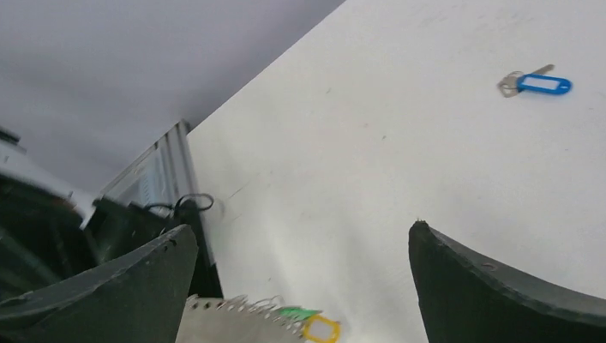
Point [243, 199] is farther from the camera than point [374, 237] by 5.4 inches.
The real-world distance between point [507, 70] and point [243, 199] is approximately 14.1 inches.
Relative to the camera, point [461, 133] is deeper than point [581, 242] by 4.1 inches.
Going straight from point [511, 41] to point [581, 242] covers 9.3 inches.
